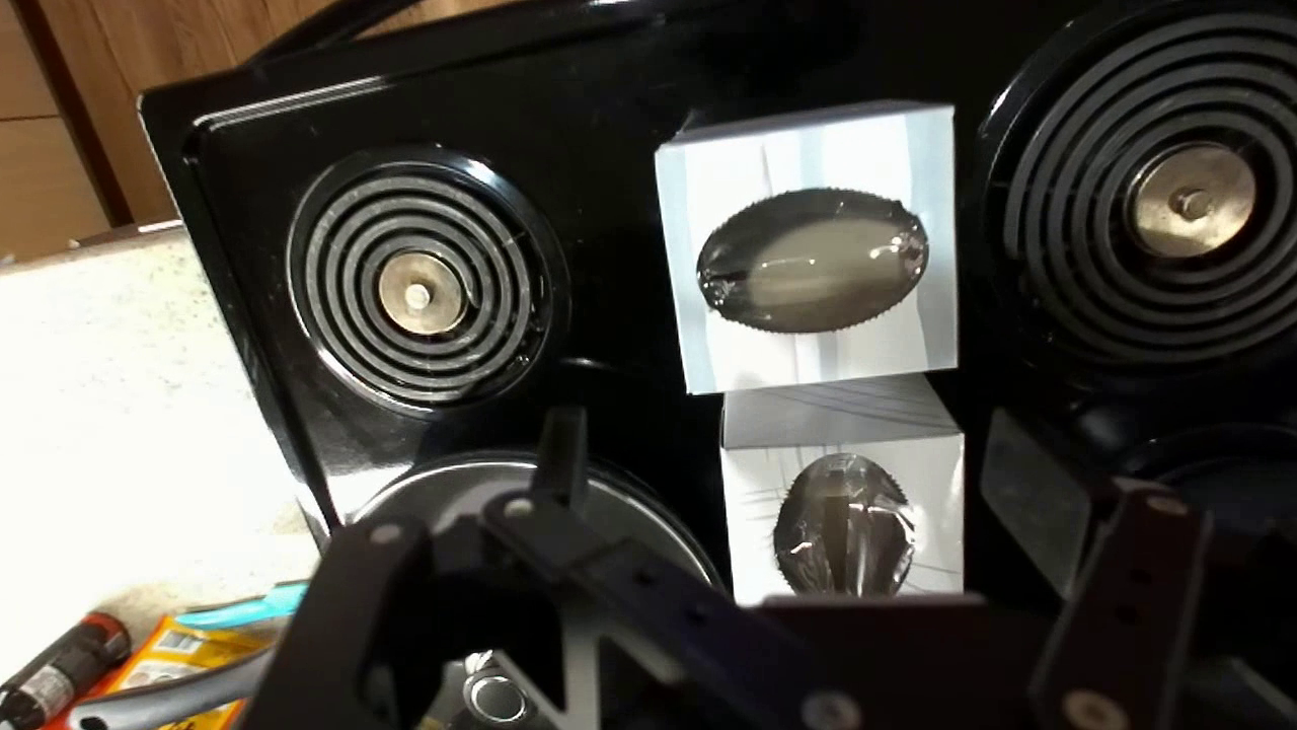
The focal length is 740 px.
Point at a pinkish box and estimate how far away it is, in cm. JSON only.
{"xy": [811, 260], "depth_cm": 31.8}
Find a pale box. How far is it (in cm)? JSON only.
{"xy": [847, 511], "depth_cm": 35.9}
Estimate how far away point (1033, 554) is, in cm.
14.2
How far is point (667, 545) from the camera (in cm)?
45.8
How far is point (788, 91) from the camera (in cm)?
41.3
